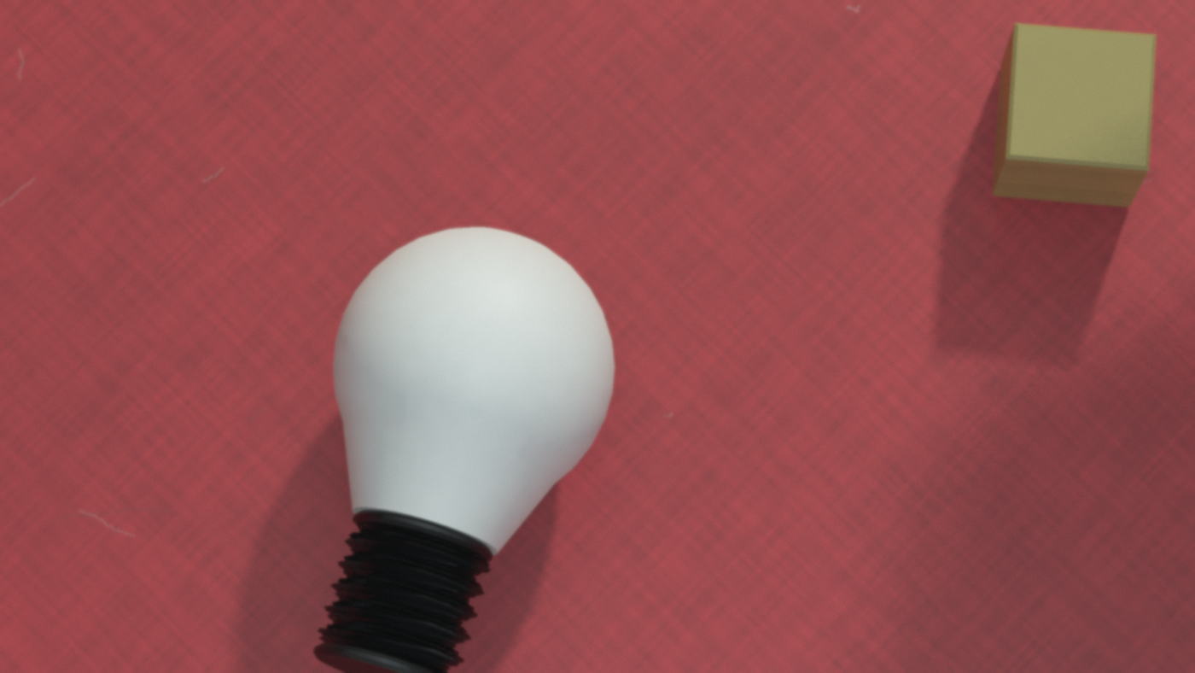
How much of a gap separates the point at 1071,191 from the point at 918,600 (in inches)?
3.12

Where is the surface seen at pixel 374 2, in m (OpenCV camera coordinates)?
(-0.041, -0.062, 0.688)

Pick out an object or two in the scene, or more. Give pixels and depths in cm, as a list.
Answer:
- block (1074, 114): 65.7 cm

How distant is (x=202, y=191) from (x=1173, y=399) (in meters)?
0.180

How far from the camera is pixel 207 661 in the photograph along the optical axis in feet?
2.164

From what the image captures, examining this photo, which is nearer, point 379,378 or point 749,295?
point 379,378

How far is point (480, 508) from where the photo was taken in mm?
629

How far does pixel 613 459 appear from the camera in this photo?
0.668m

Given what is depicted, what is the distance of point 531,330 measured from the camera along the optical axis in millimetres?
626

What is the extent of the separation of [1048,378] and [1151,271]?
2.8 centimetres

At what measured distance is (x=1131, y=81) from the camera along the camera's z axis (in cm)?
65.8

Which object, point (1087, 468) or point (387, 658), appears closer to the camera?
point (387, 658)

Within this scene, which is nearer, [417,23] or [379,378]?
[379,378]

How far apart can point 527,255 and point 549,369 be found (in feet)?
0.071

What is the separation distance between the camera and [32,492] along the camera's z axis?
0.667 metres

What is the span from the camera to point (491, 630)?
0.661 m

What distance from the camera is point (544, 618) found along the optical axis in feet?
2.170

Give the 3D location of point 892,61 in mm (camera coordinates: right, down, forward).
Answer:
(54, -51, 686)
